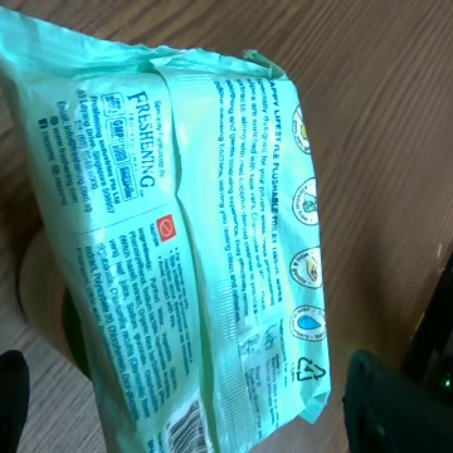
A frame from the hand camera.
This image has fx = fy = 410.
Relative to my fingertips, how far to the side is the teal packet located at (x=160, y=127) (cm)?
0.3 cm left

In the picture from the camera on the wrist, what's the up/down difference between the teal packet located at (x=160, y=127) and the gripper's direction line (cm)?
5.4 cm up

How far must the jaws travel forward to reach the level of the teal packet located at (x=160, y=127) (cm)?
1.1 cm

